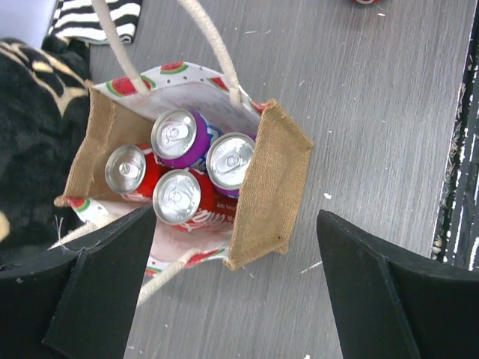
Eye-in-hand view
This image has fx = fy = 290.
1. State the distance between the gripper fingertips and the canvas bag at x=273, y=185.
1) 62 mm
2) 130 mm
2
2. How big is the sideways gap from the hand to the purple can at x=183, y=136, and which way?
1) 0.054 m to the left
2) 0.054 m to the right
1
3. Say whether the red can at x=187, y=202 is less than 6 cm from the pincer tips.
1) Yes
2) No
2
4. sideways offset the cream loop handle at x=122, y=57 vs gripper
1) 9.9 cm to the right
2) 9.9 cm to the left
2
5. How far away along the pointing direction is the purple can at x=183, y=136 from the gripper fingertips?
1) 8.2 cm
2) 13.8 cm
2
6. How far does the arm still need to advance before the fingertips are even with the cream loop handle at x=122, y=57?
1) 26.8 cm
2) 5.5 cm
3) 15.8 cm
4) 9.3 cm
3
